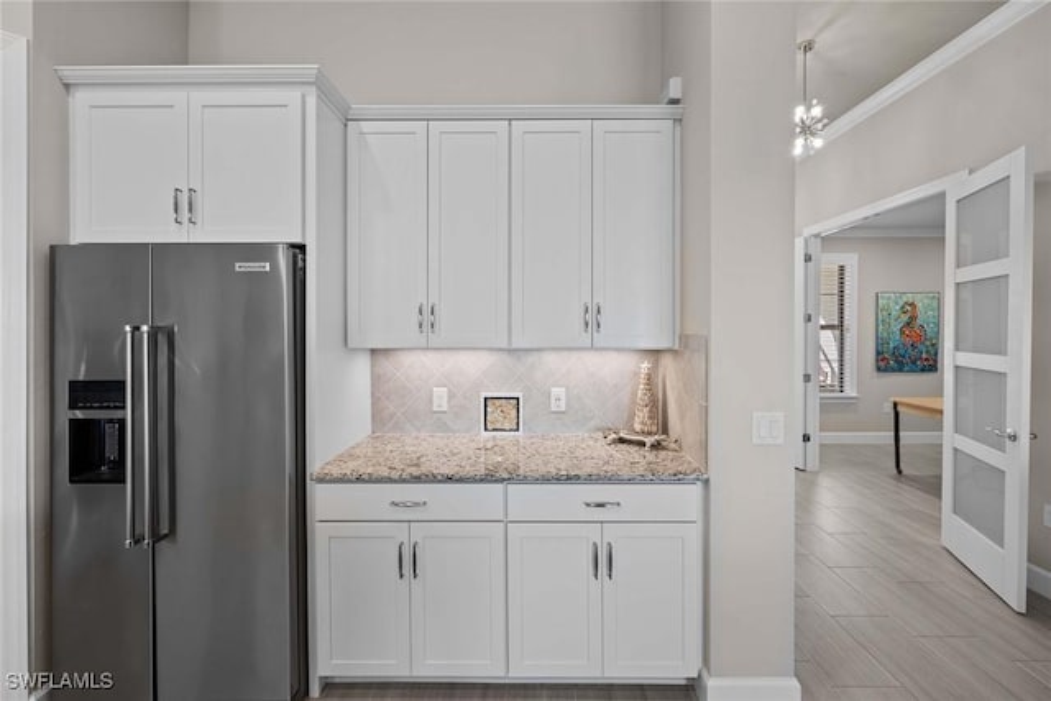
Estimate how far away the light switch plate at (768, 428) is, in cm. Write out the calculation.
Endpoints: (752, 428), (785, 428)
Real span ~ 12.6 cm
Span in pixels = 785 - 752 = 33 px
Focal length ~ 630 px
Depth = focal length * real span / span in pixels = 630 * 12.6 / 33 = 240.5 cm
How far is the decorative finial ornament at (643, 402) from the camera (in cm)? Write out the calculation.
Endpoints: (645, 361), (645, 434)
Real span ~ 36.4 cm
Span in pixels = 434 - 361 = 73 px
Depth = focal length * real span / span in pixels = 630 * 36.4 / 73 = 314.1 cm
